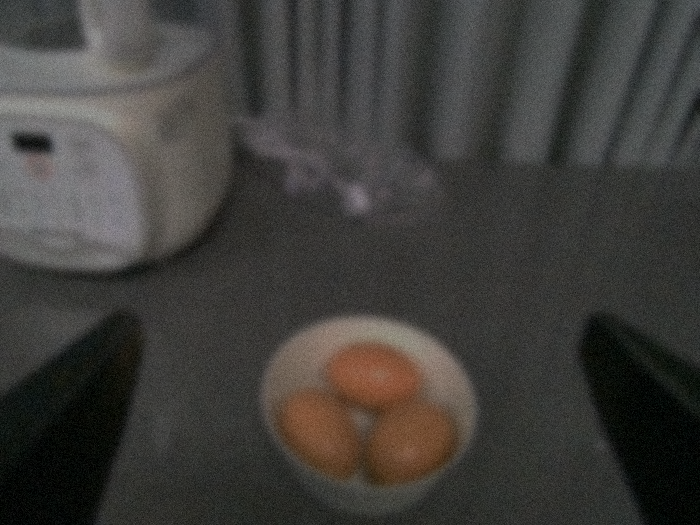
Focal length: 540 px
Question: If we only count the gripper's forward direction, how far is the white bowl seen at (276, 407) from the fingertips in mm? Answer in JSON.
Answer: {"value_mm": 135}

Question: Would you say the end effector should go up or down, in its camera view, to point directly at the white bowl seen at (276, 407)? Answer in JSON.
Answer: {"value": "down"}

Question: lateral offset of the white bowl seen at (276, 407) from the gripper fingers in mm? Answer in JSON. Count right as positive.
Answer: {"right_mm": -27}

